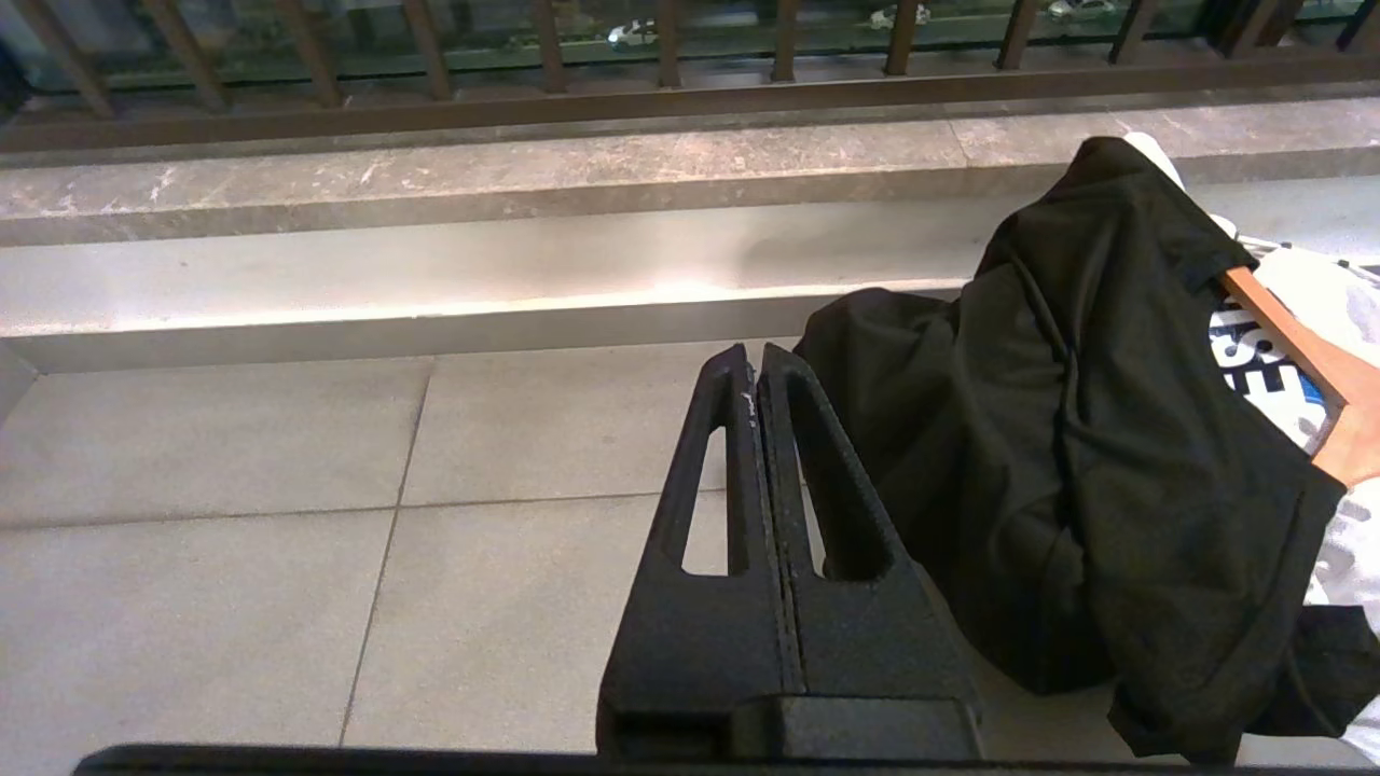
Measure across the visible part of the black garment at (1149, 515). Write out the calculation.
Actual size ≈ 35.6 cm
Edge pixels: (985, 254), (1268, 703)
Apparent size = √((1268 - 985)² + (703 - 254)²) = 531 px
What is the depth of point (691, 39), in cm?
78.2
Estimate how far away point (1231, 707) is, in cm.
36.8
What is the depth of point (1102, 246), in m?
0.508
